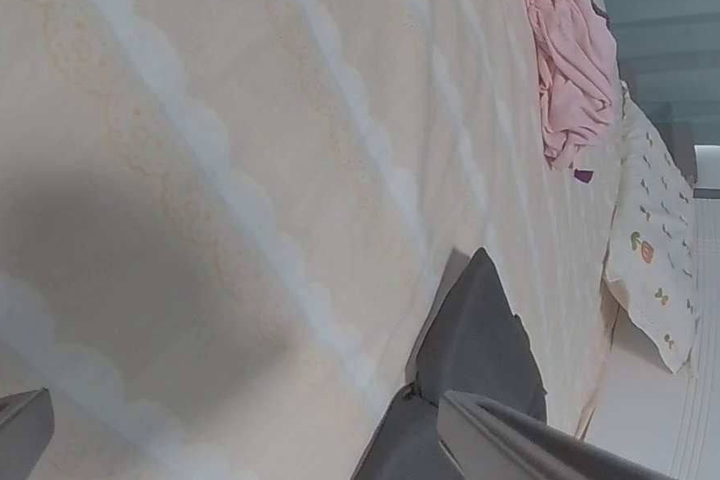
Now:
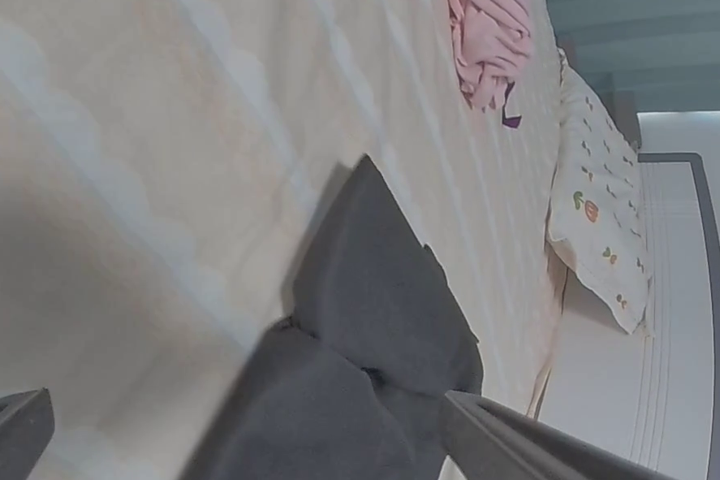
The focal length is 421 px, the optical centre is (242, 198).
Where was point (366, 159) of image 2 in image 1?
[481, 250]
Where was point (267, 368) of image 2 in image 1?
[399, 432]
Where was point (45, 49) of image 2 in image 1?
[270, 195]
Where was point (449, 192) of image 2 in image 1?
[530, 255]
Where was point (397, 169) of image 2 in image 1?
[495, 244]
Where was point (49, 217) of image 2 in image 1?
[271, 337]
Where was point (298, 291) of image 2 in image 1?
[420, 362]
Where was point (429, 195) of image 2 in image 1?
[515, 261]
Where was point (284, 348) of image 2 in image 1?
[409, 413]
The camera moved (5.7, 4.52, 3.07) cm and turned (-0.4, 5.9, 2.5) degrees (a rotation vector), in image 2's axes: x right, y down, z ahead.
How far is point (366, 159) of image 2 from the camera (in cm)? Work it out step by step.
Same point in image 1: (481, 250)
Lens distortion: too large to triangulate
Depth ≈ 22.0 cm
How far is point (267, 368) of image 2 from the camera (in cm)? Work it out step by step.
Same point in image 1: (399, 432)
Lens distortion: too large to triangulate
Depth ≈ 17.6 cm
